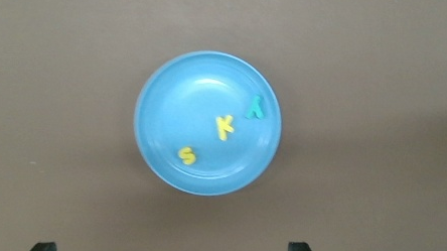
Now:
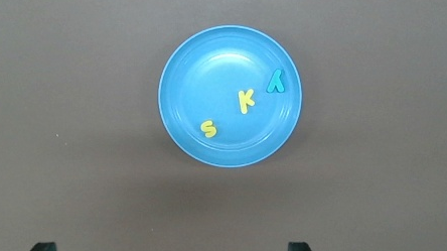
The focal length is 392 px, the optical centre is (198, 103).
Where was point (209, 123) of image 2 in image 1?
[188, 150]
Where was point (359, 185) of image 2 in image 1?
[342, 212]
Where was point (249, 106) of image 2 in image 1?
[228, 132]
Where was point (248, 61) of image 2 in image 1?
[226, 87]
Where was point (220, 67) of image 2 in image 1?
[198, 93]
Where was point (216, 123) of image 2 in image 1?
[195, 150]
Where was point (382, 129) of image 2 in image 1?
[363, 155]
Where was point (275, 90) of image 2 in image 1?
[254, 116]
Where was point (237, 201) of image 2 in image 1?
[217, 229]
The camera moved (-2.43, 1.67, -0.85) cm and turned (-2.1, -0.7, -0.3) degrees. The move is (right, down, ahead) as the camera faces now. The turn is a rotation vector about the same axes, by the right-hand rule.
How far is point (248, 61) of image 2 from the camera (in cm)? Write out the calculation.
Match in image 1: (226, 87)
Lens distortion: small
With the camera's turn undone = (226, 87) rotated by (2.1, 0.7, 0.3) degrees = (231, 73)
Shift in x = 231 - 248 = -17 px
Pixels from centre = 231 - 198 = 33 px
Depth = (focal length * move right - pixels from centre * move ahead) / shift = (392 * (-2.43) - 33 * (-0.85)) / (-17) = (-952.56 - (-28.05)) / (-17) = -924.51 / (-17) = 54.4 cm
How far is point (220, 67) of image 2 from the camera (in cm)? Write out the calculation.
Match in image 1: (198, 93)
Lens distortion: small
With the camera's turn undone = (198, 93) rotated by (2.1, 0.7, 0.3) degrees = (203, 79)
Shift in x = 203 - 220 = -17 px
Pixels from centre = 203 - 198 = 5 px
Depth = (focal length * move right - pixels from centre * move ahead) / shift = (392 * (-2.43) - 5 * (-0.85)) / (-17) = (-952.56 - (-4.25)) / (-17) = -948.31 / (-17) = 55.8 cm
